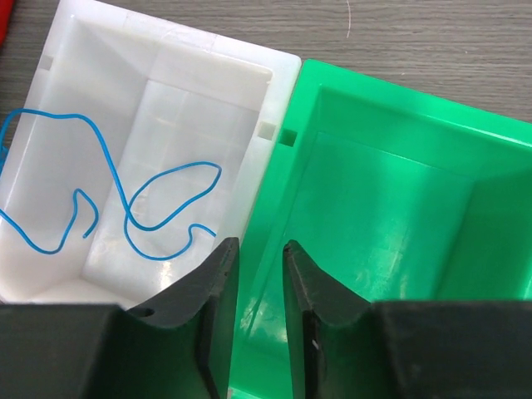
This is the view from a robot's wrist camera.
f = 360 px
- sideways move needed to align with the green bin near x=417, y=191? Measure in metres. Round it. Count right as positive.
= +0.09
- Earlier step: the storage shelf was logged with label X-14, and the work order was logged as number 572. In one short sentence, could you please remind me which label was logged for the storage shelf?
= The storage shelf was logged with label X-14.
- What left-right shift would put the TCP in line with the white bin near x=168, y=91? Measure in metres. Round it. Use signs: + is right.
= -0.06
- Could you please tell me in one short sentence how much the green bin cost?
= I'm sorry, but I can't tell the green bin's price from a photo.
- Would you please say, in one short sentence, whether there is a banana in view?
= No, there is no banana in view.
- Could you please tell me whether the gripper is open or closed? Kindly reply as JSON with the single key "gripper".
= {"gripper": "open"}
